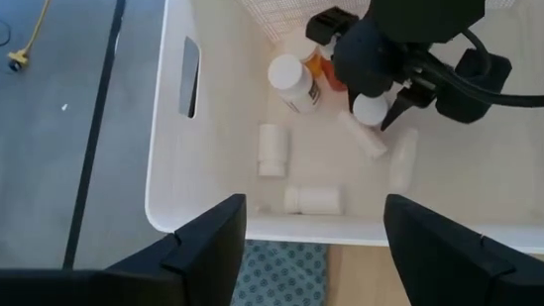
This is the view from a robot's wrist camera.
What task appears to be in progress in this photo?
A robot appears to be handling small bottles inside a bin.
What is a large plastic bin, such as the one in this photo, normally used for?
It is normally used for storing or carrying items together.
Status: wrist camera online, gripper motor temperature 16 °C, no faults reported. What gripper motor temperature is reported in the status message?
The reported gripper motor temperature is 16 °C.
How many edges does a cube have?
A cube has twelve edges.
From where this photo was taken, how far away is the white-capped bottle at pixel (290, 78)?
about 38.0 cm
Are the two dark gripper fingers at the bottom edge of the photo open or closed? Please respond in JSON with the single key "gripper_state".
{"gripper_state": "open"}
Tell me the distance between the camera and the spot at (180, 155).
about 29.9 cm
